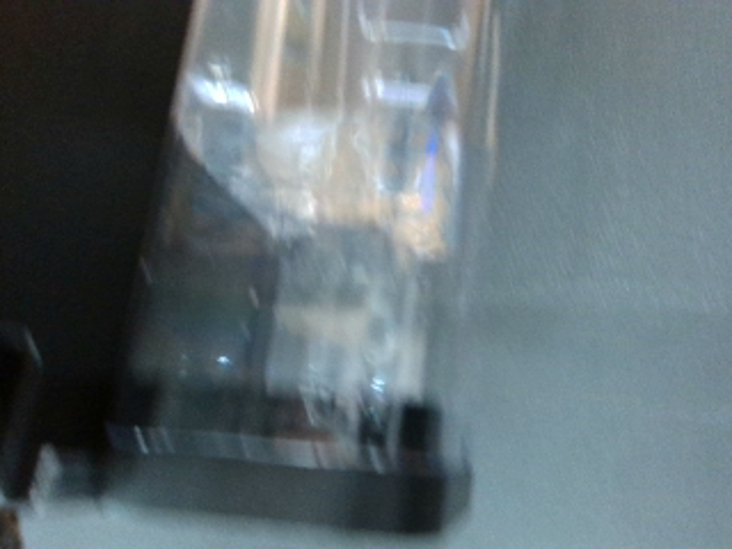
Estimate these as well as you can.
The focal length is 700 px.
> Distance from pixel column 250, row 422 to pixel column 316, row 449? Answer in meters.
0.015 meters
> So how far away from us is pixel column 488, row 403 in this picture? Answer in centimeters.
33.7 centimeters
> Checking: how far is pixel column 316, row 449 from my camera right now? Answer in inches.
5.3 inches
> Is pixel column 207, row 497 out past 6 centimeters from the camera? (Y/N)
Y
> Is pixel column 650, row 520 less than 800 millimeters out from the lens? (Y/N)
Y
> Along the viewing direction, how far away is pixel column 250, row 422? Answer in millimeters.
141 millimeters
